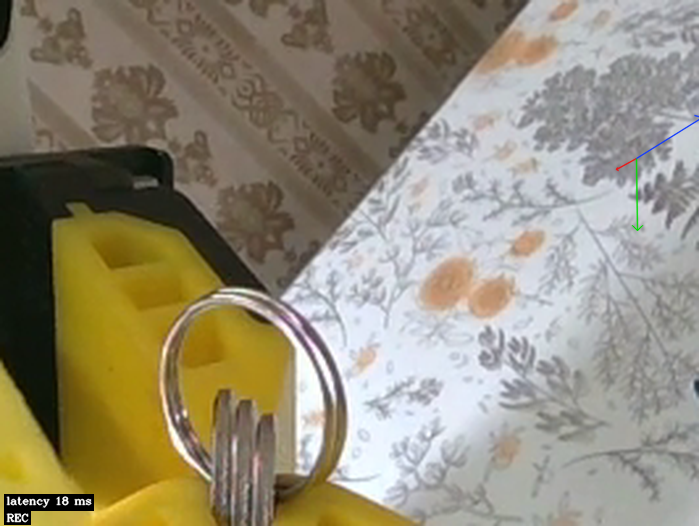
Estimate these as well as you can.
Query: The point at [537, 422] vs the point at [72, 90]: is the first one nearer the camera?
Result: yes
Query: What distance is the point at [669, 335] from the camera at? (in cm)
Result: 50.7
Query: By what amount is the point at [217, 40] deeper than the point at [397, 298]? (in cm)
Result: 10.7
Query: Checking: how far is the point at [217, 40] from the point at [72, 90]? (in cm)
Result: 11.8
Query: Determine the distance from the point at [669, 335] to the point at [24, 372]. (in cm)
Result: 39.0
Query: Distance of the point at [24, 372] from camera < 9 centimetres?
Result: no
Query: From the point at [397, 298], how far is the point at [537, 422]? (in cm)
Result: 15.9
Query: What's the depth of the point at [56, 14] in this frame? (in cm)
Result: 70.8
